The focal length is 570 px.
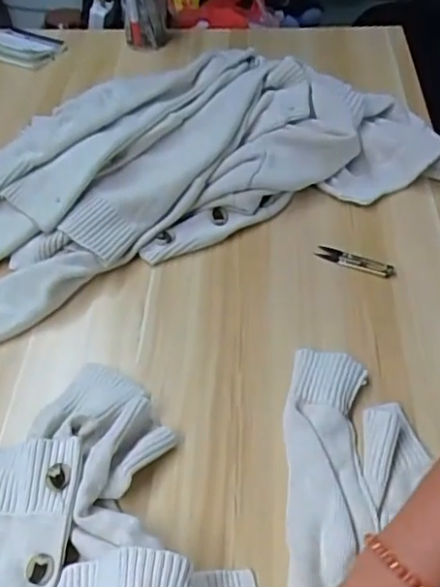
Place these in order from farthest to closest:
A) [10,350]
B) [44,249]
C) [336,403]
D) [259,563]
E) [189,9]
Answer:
1. [189,9]
2. [44,249]
3. [10,350]
4. [336,403]
5. [259,563]

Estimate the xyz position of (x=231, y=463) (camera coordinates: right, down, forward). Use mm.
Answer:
(12, 180, 584)

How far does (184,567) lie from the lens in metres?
0.433

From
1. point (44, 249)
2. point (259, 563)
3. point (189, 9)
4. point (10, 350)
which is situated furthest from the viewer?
point (189, 9)

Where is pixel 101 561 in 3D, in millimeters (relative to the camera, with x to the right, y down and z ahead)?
(-101, 228, 454)

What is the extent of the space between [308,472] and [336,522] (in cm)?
5.5

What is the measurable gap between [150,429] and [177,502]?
0.267 feet

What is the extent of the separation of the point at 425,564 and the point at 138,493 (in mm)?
286

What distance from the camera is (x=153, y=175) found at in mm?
816

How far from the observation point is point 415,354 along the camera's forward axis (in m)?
0.752

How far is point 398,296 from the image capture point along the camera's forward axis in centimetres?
74.3

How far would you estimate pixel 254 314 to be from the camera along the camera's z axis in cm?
75.6

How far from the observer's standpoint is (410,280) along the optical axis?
738 millimetres

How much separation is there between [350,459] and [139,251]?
378 millimetres

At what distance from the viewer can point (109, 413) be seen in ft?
1.856

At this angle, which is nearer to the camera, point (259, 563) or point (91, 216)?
point (259, 563)

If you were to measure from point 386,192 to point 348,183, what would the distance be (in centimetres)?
5.6

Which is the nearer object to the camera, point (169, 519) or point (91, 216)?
point (169, 519)

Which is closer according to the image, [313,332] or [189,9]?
[313,332]

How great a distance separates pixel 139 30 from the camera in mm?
1121

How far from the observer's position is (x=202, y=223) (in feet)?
2.557

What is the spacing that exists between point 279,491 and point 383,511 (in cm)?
10.7

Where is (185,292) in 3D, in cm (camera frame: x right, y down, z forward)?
(-4.6, -0.1, 74.5)
